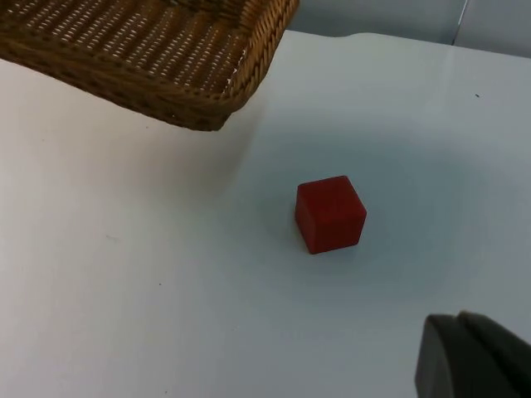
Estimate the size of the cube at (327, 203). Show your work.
Actual size ~ 6.8 cm
Edges: (322, 179), (337, 248)
Apparent size = sqrt((337 - 322)**2 + (248 - 179)**2) = 71 px
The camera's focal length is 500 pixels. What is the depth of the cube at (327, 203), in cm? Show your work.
Distance = focal length * actual size / apparent size = 500 * 6.8 / 71 = 47.9 cm
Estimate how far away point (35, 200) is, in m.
0.520
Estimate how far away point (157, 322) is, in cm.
43.2
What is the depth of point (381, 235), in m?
0.502
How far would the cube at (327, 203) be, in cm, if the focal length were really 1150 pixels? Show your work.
Distance = focal length * actual size / apparent size = 1150 * 6.8 / 71 = 110.1 cm
